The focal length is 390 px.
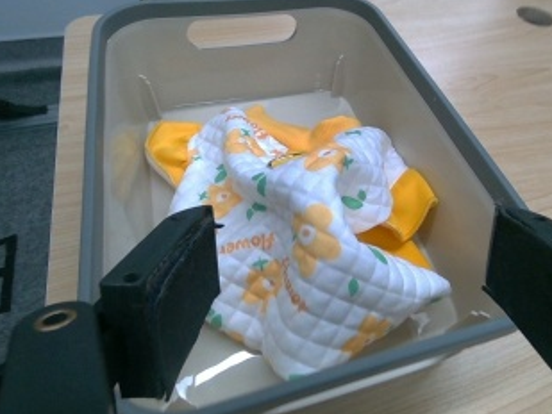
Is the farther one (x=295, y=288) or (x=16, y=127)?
(x=16, y=127)

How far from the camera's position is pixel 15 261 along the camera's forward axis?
2.999 feet

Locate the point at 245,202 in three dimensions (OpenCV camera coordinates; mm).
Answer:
(-17, -3, 233)

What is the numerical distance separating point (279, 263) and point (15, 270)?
0.913m

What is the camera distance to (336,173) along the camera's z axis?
0.591ft

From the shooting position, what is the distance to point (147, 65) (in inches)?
11.68

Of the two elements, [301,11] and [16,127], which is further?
[16,127]

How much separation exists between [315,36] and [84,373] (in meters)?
0.309

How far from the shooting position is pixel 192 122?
0.994 ft

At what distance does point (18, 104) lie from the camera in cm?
121.4

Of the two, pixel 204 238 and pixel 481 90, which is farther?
pixel 481 90

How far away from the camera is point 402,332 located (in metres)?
0.220

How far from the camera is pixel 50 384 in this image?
0.175 ft

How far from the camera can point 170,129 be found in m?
0.298

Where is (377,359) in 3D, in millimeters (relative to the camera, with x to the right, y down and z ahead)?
(36, 53, 132)

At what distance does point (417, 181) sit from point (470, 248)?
56 mm

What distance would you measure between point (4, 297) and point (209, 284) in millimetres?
965
